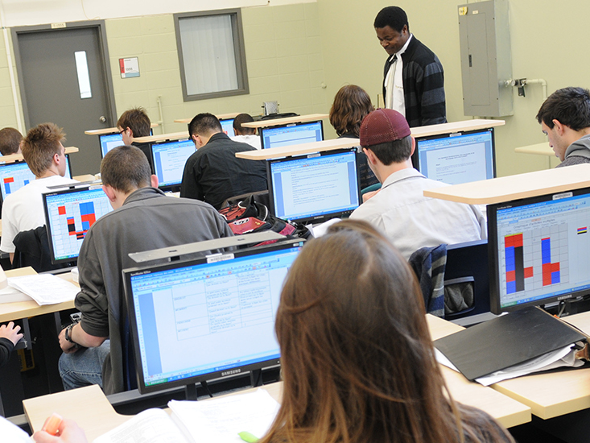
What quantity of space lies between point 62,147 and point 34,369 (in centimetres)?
132

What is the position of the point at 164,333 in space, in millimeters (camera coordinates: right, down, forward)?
(-299, 258, 1735)

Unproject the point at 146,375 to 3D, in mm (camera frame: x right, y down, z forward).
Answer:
(-342, 354, 1736)

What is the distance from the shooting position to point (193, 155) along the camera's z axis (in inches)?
180

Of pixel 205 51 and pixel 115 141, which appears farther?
pixel 205 51

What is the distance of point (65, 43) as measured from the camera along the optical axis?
8513 millimetres

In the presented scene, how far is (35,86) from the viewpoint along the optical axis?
841cm

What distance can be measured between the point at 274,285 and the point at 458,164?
2.28 meters

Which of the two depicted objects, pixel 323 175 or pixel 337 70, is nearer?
pixel 323 175

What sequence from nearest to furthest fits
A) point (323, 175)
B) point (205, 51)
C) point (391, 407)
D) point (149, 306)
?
point (391, 407) → point (149, 306) → point (323, 175) → point (205, 51)

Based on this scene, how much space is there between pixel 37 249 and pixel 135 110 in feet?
8.87

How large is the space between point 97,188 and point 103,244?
1.17 m

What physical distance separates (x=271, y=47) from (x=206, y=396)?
25.4 feet

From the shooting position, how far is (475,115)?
725cm

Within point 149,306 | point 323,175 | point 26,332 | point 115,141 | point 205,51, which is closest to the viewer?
point 149,306

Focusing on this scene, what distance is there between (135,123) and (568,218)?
4.52 meters

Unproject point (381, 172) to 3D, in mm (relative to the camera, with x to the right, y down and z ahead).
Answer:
(321, -181, 2871)

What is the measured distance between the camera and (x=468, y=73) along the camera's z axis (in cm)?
715

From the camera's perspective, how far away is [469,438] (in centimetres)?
98

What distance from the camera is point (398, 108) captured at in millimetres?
5007

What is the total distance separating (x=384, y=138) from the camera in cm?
280

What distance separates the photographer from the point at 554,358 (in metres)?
1.81

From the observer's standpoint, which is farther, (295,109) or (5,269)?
(295,109)
